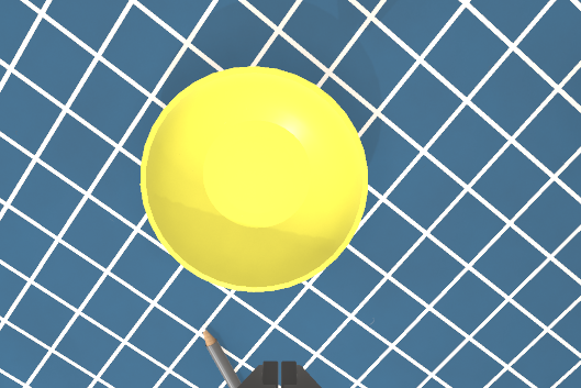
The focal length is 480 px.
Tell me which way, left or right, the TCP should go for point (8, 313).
left

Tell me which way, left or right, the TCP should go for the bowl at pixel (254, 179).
left

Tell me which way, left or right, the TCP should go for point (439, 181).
right

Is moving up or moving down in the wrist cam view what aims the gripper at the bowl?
up

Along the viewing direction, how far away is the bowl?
approx. 0.293 meters

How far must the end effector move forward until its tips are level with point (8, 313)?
approx. 0.140 meters

